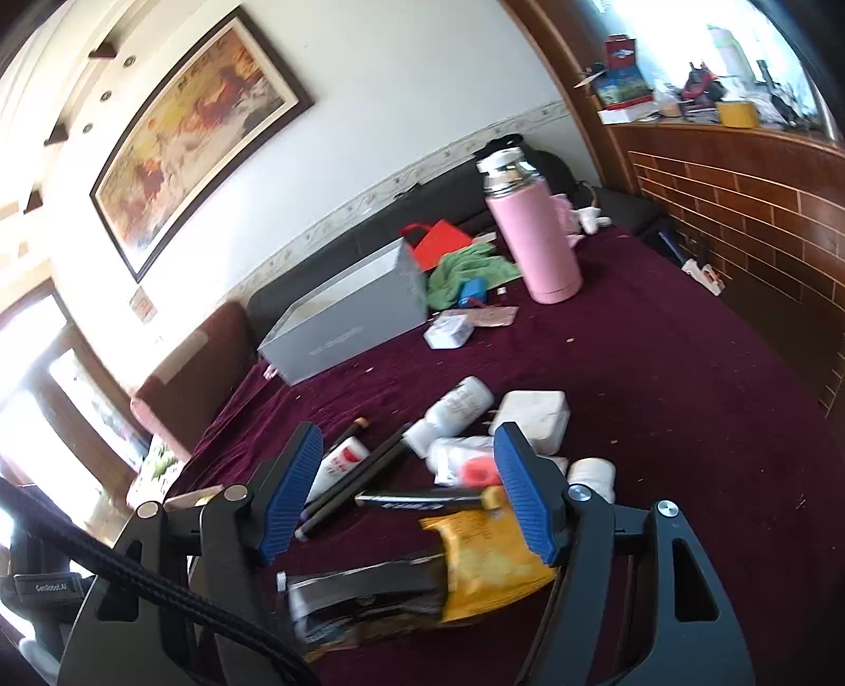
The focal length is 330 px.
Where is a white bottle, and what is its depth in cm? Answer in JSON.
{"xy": [468, 401], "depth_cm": 26.4}
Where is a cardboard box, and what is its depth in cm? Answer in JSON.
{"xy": [374, 301], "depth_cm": 46.2}
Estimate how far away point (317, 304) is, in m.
0.656
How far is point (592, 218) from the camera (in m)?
0.392
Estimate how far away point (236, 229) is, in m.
1.645
